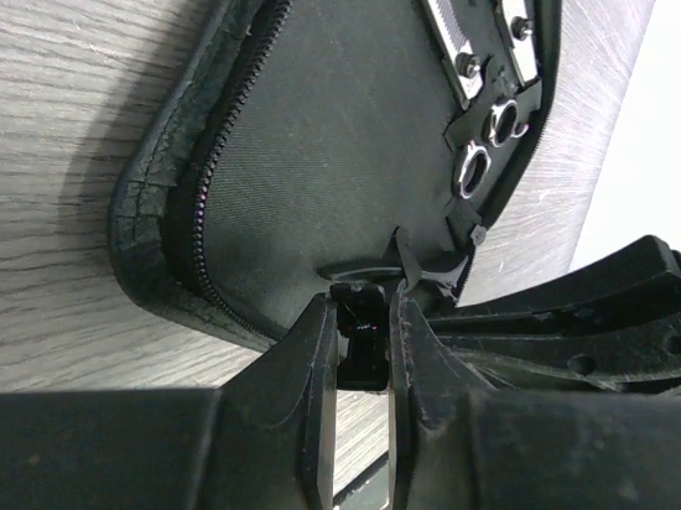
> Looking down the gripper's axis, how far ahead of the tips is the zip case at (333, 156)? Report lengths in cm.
4.7cm
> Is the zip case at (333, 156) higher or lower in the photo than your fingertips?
higher
